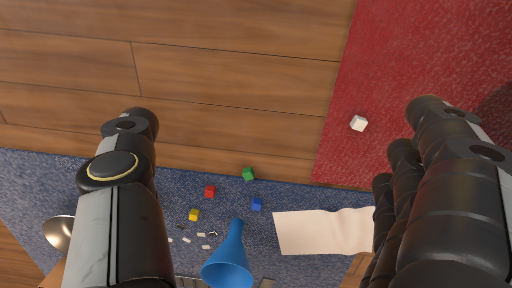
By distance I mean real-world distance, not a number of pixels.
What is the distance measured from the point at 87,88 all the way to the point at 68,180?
0.831ft

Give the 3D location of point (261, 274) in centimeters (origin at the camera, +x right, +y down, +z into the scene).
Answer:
(1.6, 37.3, 64.7)

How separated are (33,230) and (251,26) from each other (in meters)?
0.810

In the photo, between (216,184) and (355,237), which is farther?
(355,237)

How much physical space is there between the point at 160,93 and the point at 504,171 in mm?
411

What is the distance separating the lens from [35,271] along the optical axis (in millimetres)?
787

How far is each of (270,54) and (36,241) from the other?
858 millimetres

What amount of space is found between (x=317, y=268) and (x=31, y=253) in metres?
0.874

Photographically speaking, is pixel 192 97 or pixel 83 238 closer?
pixel 83 238

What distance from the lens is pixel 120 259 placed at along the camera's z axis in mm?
64

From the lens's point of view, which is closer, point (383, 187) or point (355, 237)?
point (383, 187)

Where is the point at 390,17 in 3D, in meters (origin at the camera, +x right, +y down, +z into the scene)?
(0.176, -0.165, 0.296)

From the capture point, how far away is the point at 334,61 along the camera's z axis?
13.21 inches

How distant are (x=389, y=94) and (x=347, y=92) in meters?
0.063

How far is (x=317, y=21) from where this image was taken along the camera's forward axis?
311 millimetres

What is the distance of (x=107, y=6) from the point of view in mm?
326

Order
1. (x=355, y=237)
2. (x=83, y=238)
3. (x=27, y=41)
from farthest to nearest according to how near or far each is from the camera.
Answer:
(x=355, y=237) > (x=27, y=41) > (x=83, y=238)

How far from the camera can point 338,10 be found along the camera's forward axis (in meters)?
0.302

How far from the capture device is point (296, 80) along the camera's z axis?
35.6 centimetres

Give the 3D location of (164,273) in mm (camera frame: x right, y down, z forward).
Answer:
(-28, 39, 69)

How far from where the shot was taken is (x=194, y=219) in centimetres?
51.6

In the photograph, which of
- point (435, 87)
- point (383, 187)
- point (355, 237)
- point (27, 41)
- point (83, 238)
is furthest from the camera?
point (355, 237)

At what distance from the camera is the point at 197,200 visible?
511mm
